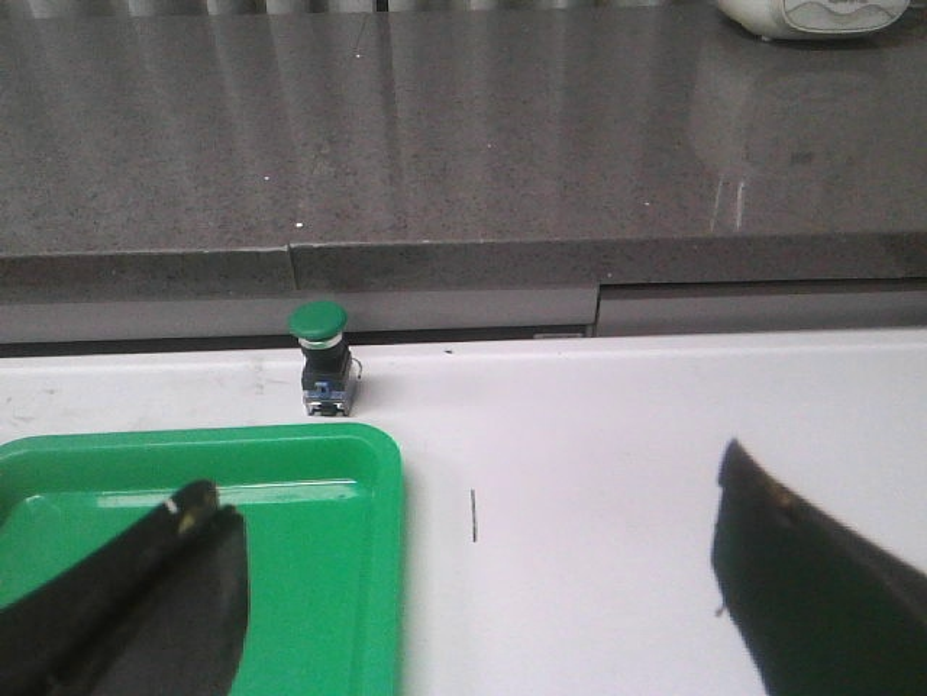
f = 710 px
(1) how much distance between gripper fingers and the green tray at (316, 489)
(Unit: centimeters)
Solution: 35.1
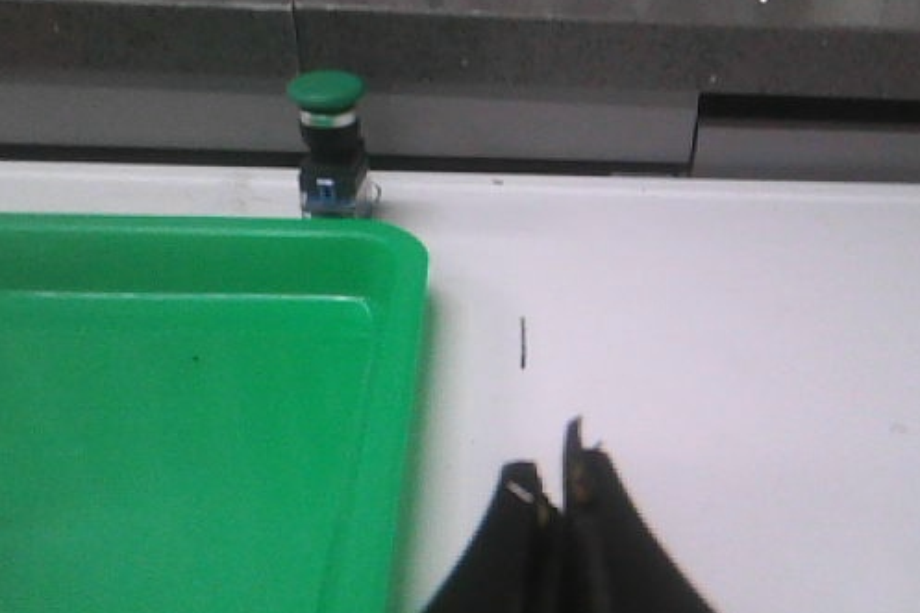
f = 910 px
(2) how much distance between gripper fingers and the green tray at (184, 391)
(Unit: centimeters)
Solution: 28.5
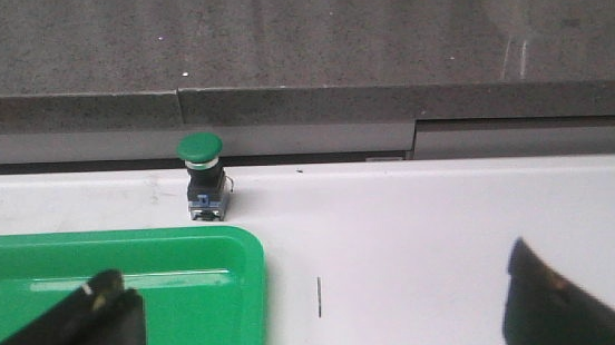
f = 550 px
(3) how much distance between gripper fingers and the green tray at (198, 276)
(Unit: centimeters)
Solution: 35.2
